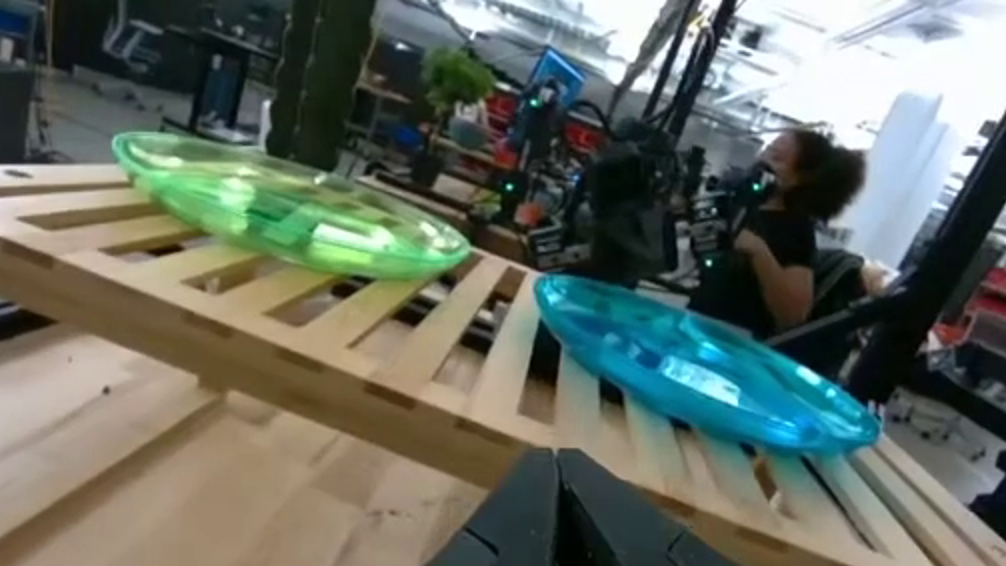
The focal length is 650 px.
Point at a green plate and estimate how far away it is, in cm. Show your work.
Pixel: (375, 239)
Endpoints: (117, 156), (456, 263)
Span in pixels = √((456 − 117)² + (263 − 156)²) = 355 px
Physical span ≈ 14.5 cm
Depth = focal length × physical span ÷ span in pixels = 650 × 14.5 ÷ 355 = 26.5 cm
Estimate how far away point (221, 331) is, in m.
0.179
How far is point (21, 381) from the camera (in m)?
0.412
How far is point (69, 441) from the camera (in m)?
0.374
